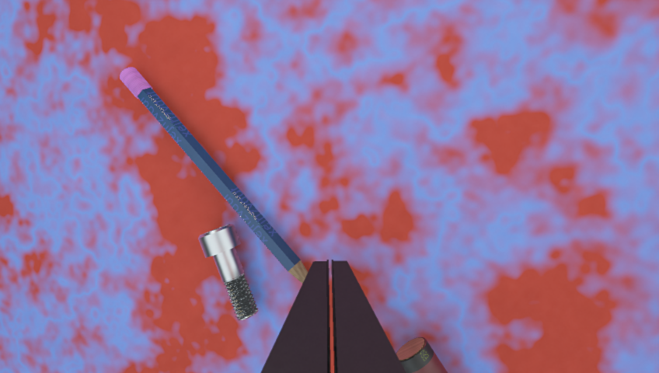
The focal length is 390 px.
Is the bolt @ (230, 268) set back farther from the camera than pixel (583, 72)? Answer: Yep.
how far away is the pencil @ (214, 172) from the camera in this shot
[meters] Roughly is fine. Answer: 0.16 meters.
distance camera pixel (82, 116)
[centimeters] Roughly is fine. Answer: 18 centimeters.
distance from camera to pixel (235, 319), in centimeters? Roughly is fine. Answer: 18 centimeters.
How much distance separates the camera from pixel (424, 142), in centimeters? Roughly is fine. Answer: 15 centimeters.
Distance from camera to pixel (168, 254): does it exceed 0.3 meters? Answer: Nope.
